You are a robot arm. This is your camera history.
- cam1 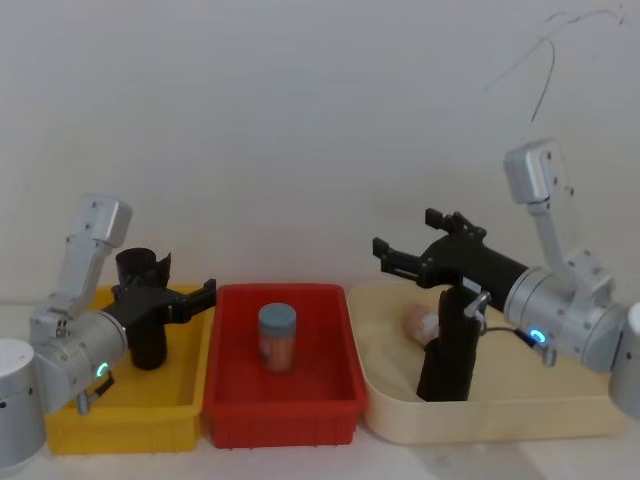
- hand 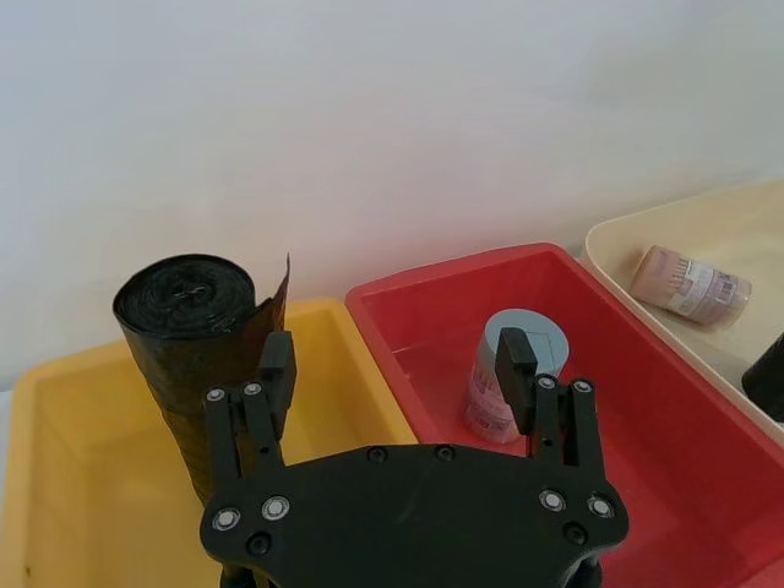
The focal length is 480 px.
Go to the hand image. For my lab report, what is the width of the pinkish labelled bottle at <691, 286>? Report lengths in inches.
To grasp the pinkish labelled bottle at <691, 286>, the gripper must open about 2.0 inches.
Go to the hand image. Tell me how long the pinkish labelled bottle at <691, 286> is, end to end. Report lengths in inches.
At its longest, the pinkish labelled bottle at <691, 286> measures roughly 3.8 inches.
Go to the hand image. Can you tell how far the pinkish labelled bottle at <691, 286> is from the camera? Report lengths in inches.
The camera sees the pinkish labelled bottle at <691, 286> at a depth of 16.8 inches.
